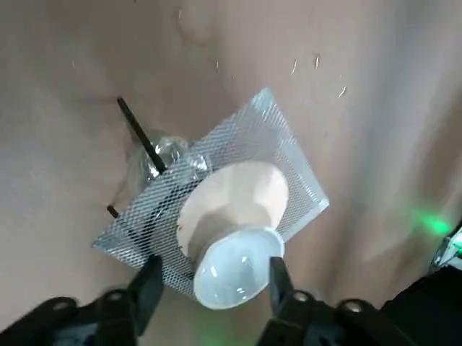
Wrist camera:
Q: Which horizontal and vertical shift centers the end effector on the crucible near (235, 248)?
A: right 1.0 centimetres, up 0.7 centimetres
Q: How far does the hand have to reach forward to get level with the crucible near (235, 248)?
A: 1.1 centimetres
